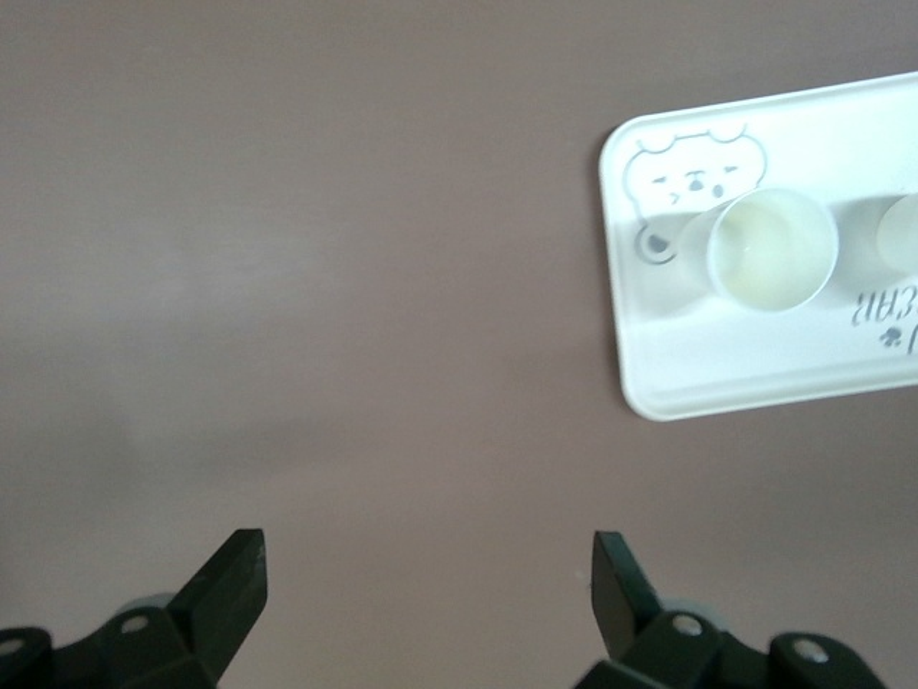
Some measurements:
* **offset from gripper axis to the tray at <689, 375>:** Right by 182mm, then up by 21mm
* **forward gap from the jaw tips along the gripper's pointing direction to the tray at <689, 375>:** 263mm
